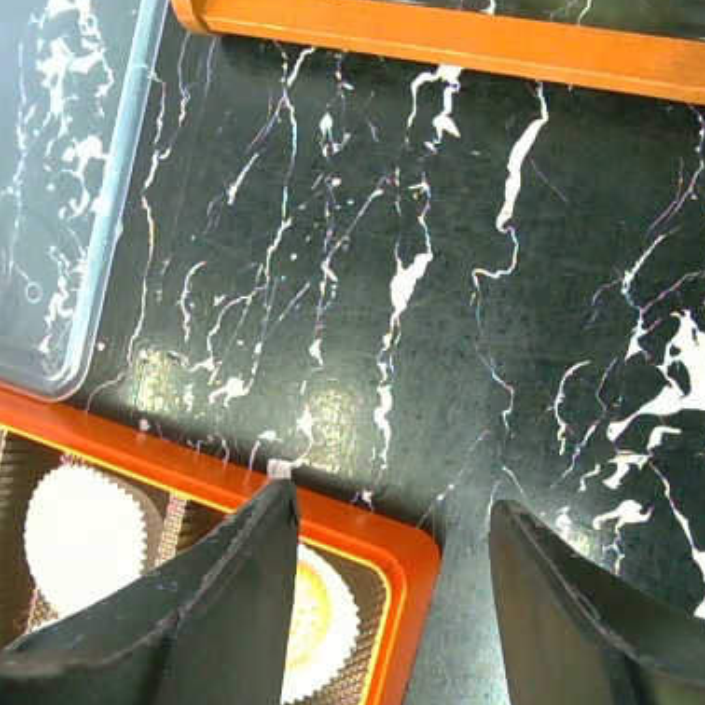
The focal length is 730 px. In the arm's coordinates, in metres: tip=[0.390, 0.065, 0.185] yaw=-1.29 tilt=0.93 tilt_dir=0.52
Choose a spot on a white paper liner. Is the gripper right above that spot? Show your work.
White paper liner: at (94, 526)
Where the gripper would land: (515, 472)
Gap right in the image ≈ -0.191 m
Gap up in the image ≈ -0.025 m
Image right, in the arm's axes = (cos(yaw), sin(yaw)) = (cos(-1.29), sin(-1.29)) = (0.277, -0.961)
Image up, in the arm's axes = (-sin(yaw), cos(yaw)) = (0.961, 0.277)
Move = gap right · image right + gap up · image up = -0.191 · (0.277, -0.961) + (-0.025) · (0.961, 0.277) = (-0.077, 0.177) m
New position = tip + move = (0.390, 0.065) + (-0.077, 0.177) = (0.313, 0.242) m
Length of the move = √((-0.077)² + 0.177²) = 0.193 m
Lined up (within 0.02 m)? 0.193 ≥ 0.02, so no
